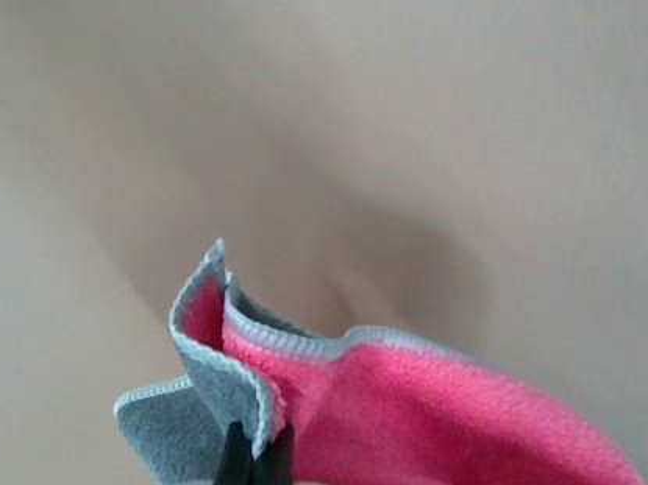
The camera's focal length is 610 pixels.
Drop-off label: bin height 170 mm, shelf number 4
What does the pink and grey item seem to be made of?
Soft, fuzzy fabric
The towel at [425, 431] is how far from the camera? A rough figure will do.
17 cm.
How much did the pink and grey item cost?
Can't tell from the photo
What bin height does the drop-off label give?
The label gives a bin height of 170 mm.
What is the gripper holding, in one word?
Cloth
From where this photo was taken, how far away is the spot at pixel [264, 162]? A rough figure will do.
29 cm.
